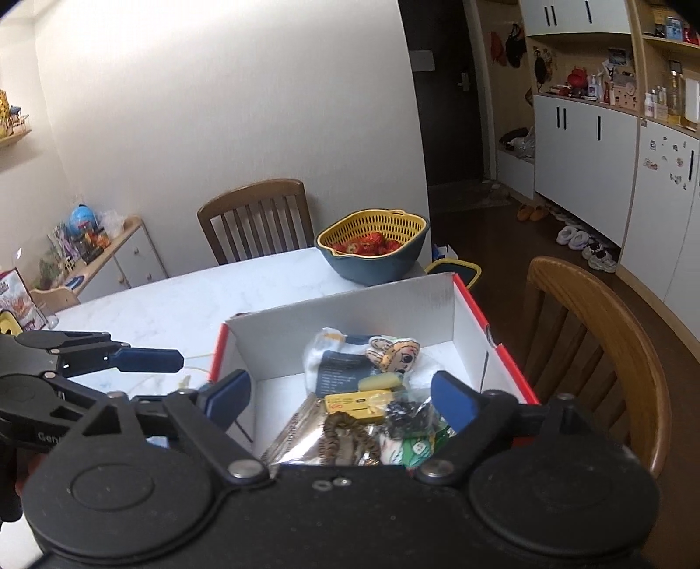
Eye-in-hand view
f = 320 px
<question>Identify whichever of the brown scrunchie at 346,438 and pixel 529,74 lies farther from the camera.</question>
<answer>pixel 529,74</answer>
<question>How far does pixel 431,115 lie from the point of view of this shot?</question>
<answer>252.7 cm</answer>
